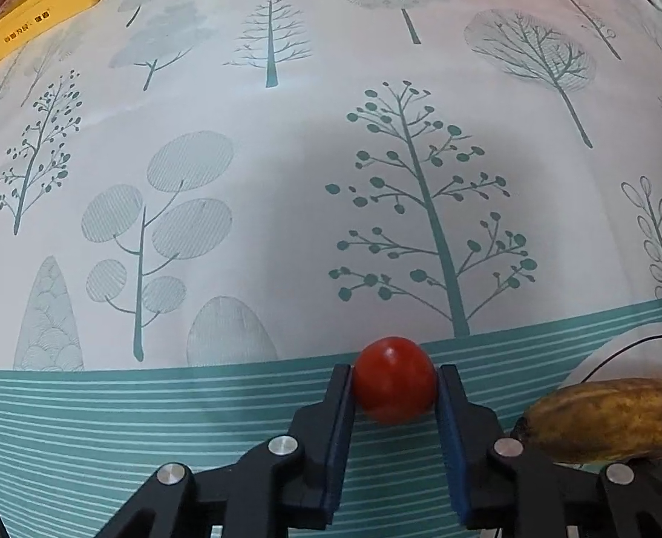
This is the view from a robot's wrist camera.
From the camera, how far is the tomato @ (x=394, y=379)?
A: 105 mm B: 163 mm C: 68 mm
A
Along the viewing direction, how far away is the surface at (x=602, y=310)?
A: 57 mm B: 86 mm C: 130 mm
C
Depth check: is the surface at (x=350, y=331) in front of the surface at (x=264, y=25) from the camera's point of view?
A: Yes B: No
A
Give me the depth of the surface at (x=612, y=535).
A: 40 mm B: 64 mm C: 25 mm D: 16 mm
A
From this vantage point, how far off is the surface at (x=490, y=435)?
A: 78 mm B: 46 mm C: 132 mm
A
